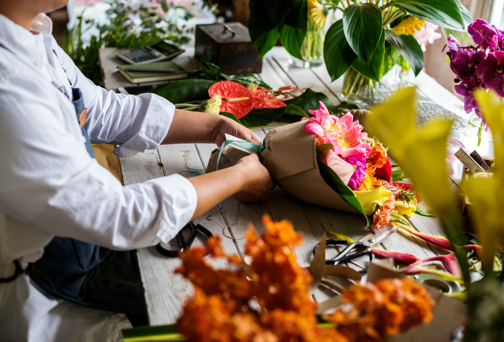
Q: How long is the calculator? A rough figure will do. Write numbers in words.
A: Seven inches.
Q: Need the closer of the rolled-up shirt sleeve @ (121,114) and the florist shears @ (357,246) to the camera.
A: The florist shears.
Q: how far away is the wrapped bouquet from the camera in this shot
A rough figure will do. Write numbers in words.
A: Thirty-eight inches.
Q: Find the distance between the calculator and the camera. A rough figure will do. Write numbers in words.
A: Sixty-six inches.
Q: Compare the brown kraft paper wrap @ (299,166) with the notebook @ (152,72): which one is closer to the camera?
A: The brown kraft paper wrap.
